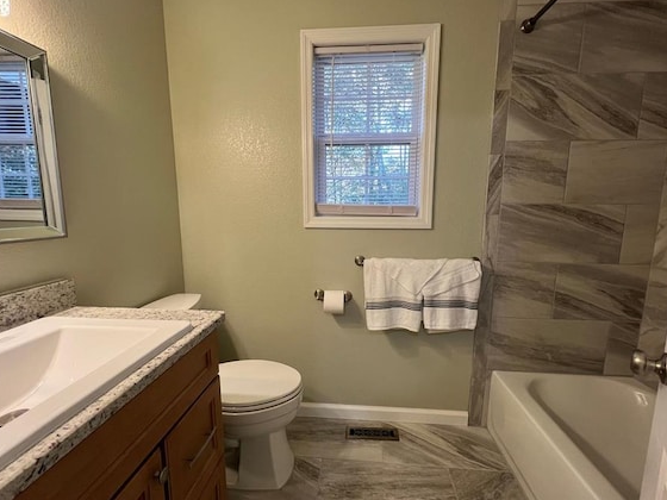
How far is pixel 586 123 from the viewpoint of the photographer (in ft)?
5.29

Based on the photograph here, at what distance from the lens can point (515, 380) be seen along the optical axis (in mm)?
1745

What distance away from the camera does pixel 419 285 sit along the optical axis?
1.73 meters

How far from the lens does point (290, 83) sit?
174cm

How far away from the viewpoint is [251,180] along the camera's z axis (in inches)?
72.0

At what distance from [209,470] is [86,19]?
1.68 meters

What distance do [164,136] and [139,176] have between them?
30 centimetres

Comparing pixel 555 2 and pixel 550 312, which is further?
pixel 550 312

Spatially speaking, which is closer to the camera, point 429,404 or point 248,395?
point 248,395

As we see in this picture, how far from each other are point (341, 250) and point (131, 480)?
1.32m

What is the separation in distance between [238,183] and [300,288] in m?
0.67

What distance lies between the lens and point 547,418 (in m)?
1.42

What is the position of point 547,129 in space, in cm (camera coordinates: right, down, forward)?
(103, -58, 163)

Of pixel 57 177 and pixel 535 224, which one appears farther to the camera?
pixel 535 224

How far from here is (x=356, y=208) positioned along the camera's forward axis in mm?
1853

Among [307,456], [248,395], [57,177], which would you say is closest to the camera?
[57,177]

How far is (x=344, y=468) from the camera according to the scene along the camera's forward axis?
1621 millimetres

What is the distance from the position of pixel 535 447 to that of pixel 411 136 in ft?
4.98

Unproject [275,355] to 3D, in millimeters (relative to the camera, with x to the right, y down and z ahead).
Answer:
(-341, 624, 1996)

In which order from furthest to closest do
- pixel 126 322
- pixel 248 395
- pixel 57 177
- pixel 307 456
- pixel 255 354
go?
1. pixel 255 354
2. pixel 307 456
3. pixel 248 395
4. pixel 57 177
5. pixel 126 322

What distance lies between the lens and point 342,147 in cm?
182

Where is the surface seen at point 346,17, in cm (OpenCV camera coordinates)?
(6, -114, 167)

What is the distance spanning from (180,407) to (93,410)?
33 cm
